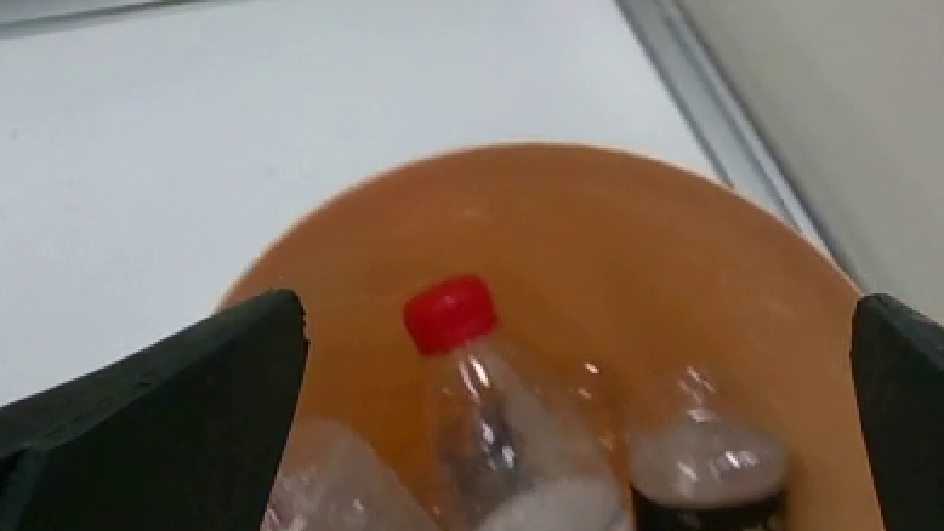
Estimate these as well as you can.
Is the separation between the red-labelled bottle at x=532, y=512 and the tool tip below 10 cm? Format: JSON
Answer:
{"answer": false}
